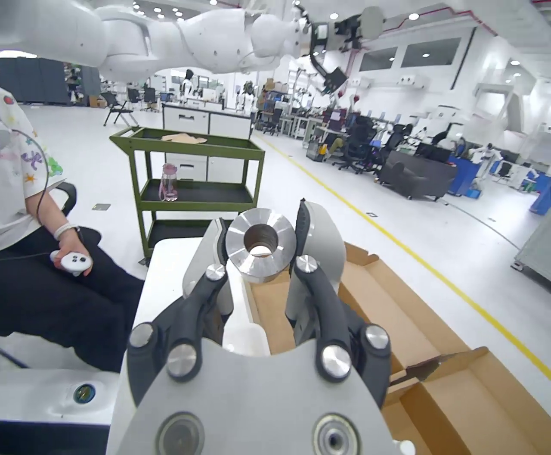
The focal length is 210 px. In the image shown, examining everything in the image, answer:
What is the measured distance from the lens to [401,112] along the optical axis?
16.614 feet

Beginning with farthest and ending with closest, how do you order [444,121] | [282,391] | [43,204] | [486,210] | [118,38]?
1. [486,210]
2. [444,121]
3. [43,204]
4. [118,38]
5. [282,391]

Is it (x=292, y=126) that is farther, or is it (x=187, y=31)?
(x=292, y=126)

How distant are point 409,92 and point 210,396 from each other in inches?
267.69

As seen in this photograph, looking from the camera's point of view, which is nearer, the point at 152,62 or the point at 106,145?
the point at 152,62

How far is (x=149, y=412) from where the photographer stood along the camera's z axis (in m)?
0.046

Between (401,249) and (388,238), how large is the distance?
0.169 meters

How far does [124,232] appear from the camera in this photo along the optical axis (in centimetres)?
149.2

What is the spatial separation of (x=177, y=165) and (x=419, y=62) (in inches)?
246.45

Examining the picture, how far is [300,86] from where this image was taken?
5.498m

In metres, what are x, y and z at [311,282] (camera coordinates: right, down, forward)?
(0.017, 0.025, 0.083)

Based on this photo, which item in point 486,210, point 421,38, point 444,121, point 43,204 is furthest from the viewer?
point 421,38

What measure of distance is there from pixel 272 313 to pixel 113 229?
1569 mm

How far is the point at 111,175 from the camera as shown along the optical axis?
87.09 inches

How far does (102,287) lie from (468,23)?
6873 mm

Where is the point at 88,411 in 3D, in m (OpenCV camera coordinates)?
(-0.419, 0.441, 0.422)

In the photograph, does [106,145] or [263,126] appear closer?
[106,145]

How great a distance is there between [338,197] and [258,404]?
277.7 cm

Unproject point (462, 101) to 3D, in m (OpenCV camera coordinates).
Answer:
(4.061, -2.476, 3.978)

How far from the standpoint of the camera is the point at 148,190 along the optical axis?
1.194m

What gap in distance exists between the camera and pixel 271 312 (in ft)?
1.499

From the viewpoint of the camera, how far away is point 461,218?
268.5 centimetres

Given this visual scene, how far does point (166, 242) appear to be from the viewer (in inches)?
24.30
